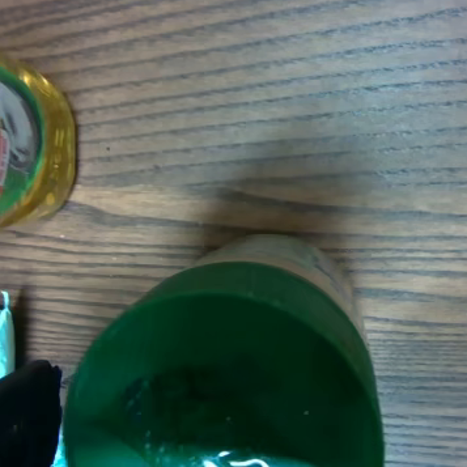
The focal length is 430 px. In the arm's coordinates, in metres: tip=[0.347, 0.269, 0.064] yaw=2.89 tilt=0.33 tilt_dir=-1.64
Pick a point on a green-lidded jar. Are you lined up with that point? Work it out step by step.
Green-lidded jar: pixel (225, 377)
Where the gripper would land: (282, 385)
Offset right in the picture ≈ -0.010 m
Offset up in the picture ≈ 0.008 m
Picture right, in the arm's axes = (cos(yaw), sin(yaw)) = (cos(2.89), sin(2.89)) = (-0.969, 0.249)
Picture up, in the arm's axes = (-sin(yaw), cos(yaw)) = (-0.249, -0.969)
Move = offset right · picture right + offset up · picture up = -0.010 · (-0.969, 0.249) + 0.008 · (-0.249, -0.969) = (0.008, -0.010) m
New position = tip + move = (0.347, 0.269) + (0.008, -0.010) = (0.355, 0.259) m
Length of the move = √(0.008² + (-0.010)²) = 0.013 m
Lined up (within 0.02 m)? 0.013 < 0.02, so yes
